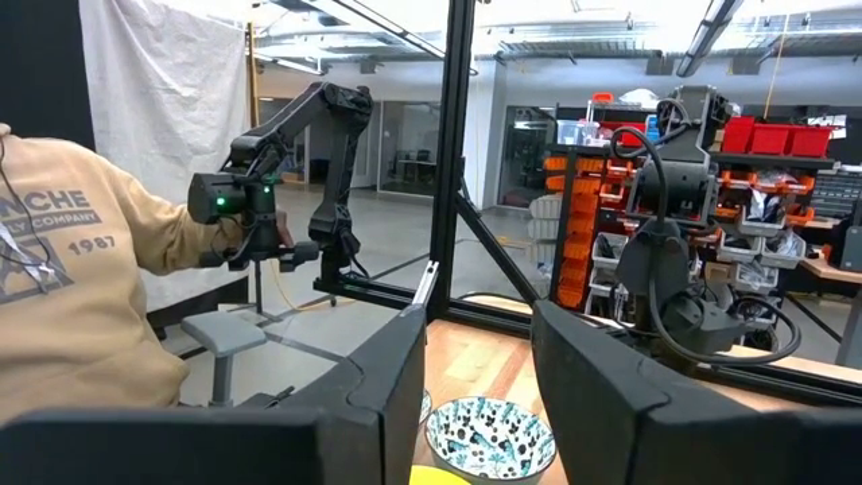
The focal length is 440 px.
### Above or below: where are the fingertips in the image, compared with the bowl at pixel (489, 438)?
Above

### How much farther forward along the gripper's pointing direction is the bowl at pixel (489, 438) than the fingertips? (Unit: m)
0.248 meters

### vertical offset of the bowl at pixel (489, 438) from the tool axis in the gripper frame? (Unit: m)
Down by 0.280 meters

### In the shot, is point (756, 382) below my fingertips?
Yes

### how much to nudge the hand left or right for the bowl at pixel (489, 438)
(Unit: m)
Right by 0.046 meters

